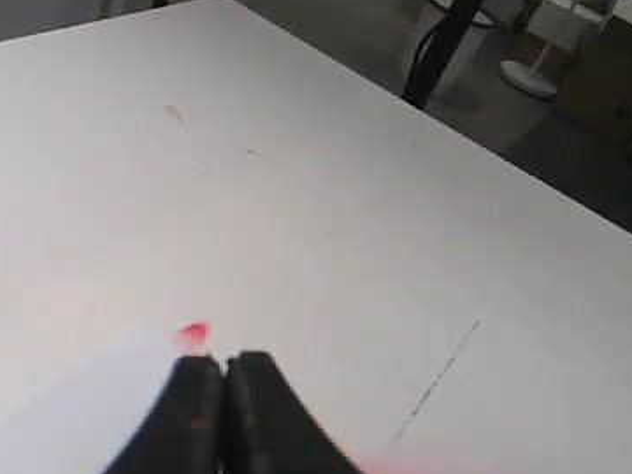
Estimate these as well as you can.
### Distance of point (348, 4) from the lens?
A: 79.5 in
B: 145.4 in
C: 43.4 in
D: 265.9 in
B

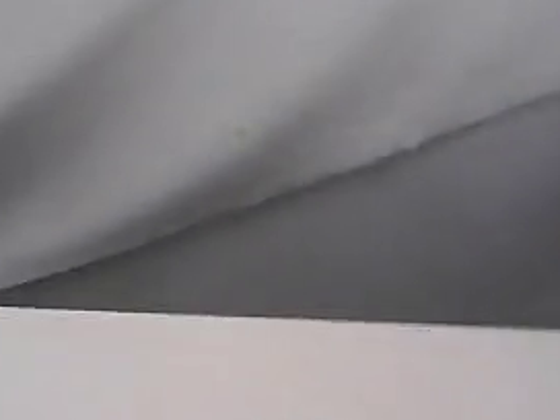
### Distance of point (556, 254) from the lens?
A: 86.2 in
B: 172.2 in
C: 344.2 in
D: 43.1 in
D

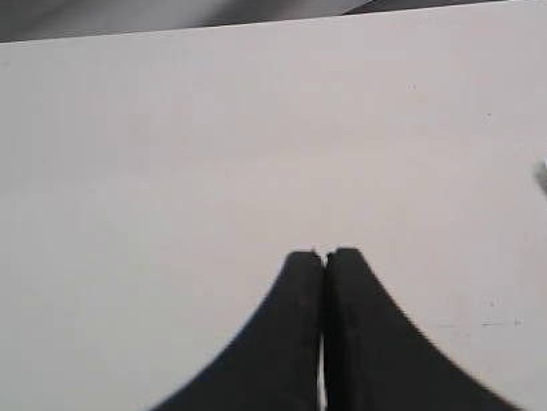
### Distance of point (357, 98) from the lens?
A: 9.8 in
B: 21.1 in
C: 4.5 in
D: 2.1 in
B

